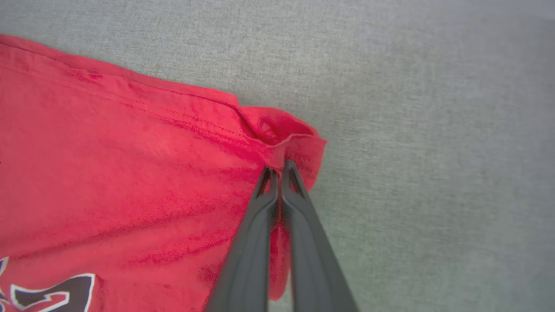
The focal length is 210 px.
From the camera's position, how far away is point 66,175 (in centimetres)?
13.7

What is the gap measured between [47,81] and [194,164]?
12.8 centimetres

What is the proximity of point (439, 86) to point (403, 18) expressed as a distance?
0.189 feet

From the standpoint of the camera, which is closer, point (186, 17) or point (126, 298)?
point (126, 298)

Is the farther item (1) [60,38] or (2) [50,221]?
(1) [60,38]

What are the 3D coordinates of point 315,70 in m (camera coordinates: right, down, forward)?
(0.027, -0.057, 0.145)

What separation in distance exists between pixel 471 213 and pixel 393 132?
0.242ft

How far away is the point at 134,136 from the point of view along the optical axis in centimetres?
14.1

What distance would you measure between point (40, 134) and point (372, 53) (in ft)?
0.785

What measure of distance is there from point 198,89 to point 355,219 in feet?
0.440

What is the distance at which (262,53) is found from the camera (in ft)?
0.483

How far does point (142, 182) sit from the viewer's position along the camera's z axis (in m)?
0.137

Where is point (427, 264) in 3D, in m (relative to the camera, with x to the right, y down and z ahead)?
(0.096, 0.070, 0.131)

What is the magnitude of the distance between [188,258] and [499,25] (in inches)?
11.14

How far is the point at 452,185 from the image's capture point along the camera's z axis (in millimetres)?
135

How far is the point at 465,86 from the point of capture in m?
0.143

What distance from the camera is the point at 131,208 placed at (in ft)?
0.443

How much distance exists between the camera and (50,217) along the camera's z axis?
132 mm

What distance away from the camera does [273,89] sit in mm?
143

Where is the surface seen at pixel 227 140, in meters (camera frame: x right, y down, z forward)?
(-0.032, -0.009, 0.138)
